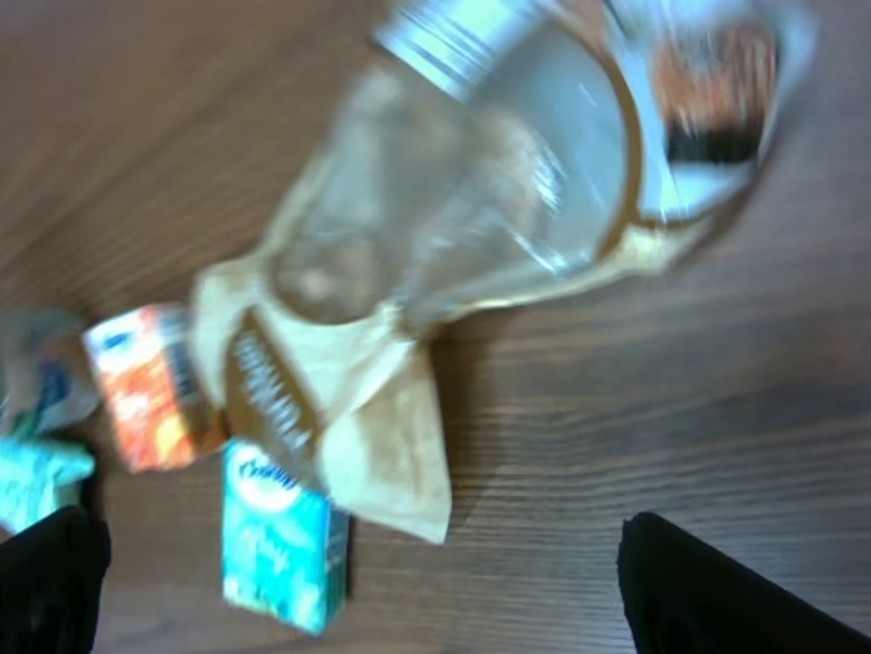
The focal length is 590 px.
Distance from the claw tips to the packet at pixel (x=538, y=157) is estimated at 11.0 cm.
Distance from the claw tips to the orange carton at pixel (x=167, y=433) is estimated at 20.3 cm.
